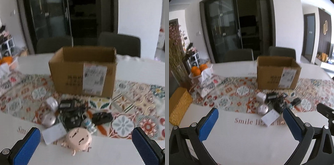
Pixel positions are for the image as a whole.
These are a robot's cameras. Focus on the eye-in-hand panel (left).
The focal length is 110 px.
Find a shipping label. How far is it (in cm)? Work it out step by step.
Location: (94, 79)
Edges: (82, 78), (104, 81)
Size in the image = sqrt((104 - 82)^2 + (81 - 78)^2) = 22 px
Actual size ≈ 7.7 cm
Depth = focal length * actual size / size in the image = 110 * 7.7 / 22 = 38.5 cm
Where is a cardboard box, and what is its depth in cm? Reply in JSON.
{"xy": [82, 73], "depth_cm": 36.9}
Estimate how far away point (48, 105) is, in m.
0.372
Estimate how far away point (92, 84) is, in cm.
40.0
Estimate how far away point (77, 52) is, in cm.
46.5
